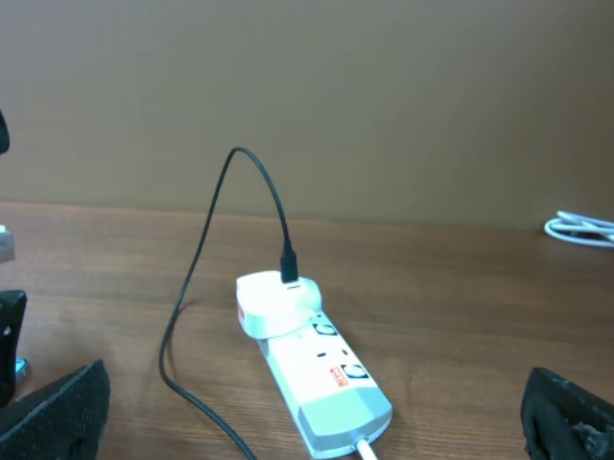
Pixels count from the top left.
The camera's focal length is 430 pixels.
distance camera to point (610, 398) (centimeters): 34.0
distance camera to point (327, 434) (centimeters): 27.6
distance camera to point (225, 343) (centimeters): 38.7
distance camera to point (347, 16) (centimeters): 53.8
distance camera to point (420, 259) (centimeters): 54.3
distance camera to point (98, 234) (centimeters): 57.8
